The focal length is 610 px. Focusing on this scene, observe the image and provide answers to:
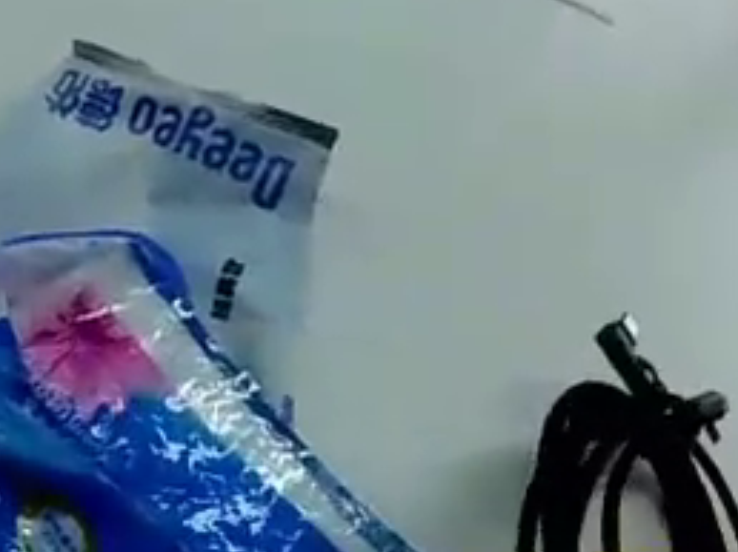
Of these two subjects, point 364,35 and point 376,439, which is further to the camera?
point 364,35

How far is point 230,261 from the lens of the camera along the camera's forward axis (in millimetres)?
170

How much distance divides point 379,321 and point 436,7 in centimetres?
19.9

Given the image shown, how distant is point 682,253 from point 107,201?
246 mm

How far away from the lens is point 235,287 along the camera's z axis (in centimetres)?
16.6

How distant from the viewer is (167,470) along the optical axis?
0.125 m

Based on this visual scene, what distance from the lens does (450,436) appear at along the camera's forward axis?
17.1 cm

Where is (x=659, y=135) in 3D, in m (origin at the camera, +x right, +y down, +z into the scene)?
(0.166, -0.085, 0.318)

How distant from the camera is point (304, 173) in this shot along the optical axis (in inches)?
7.24

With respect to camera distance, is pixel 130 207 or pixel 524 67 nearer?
pixel 130 207

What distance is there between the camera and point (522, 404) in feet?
0.608

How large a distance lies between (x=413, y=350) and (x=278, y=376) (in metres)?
0.045

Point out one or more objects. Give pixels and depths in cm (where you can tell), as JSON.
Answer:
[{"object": "blue wipes pack", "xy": [64, 501]}, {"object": "coiled black cable", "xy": [622, 464]}, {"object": "white tabletop", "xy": [493, 130], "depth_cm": 26.1}]

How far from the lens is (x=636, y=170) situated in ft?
0.937

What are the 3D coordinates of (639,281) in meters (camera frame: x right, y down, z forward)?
(0.114, 0.002, 0.238)

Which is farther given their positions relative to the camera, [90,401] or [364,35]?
[364,35]

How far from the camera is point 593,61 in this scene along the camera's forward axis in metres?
0.338

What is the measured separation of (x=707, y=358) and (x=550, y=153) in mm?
118
